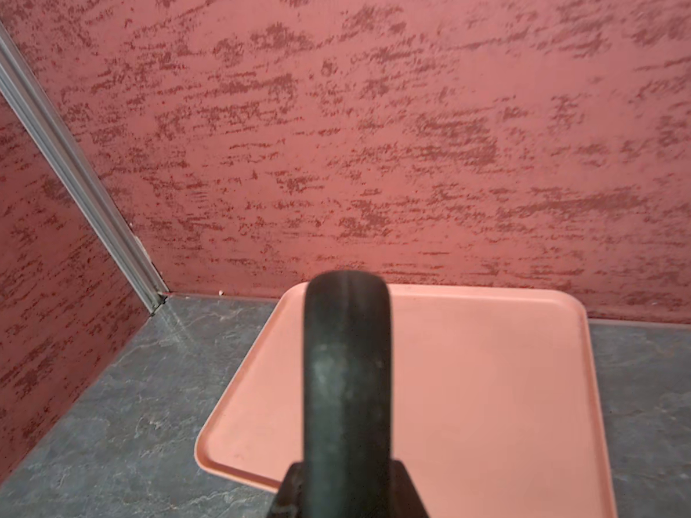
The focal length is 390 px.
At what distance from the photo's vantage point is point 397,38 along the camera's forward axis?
347mm

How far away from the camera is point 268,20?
376 millimetres

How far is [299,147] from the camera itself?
0.448 m

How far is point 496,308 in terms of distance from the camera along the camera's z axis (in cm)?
46.1

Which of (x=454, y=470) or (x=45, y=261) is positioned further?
(x=45, y=261)

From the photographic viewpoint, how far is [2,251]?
0.512 meters

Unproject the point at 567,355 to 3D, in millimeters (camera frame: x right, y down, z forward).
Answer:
(222, 90, 392)

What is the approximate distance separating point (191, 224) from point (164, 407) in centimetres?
24.8

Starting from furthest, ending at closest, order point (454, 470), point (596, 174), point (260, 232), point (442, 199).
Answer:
point (260, 232) → point (442, 199) → point (596, 174) → point (454, 470)

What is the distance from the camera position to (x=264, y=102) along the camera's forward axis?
1.409 feet

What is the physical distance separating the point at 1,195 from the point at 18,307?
142mm

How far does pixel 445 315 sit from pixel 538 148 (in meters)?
0.201

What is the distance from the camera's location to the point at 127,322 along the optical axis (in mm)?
682

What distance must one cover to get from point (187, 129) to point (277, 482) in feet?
1.285

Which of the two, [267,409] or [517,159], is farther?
[267,409]

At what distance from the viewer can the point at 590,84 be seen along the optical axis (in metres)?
0.321

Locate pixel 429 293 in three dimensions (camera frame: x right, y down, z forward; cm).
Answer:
(10.7, 4.2, 50.3)

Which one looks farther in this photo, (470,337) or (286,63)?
(470,337)

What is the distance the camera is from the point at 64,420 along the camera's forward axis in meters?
0.507

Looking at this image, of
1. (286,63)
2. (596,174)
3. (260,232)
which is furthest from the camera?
(260,232)

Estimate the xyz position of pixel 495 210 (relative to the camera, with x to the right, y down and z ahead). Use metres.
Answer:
(0.157, -0.048, 0.413)

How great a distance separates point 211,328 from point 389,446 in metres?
0.557

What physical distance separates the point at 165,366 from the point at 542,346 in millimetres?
477
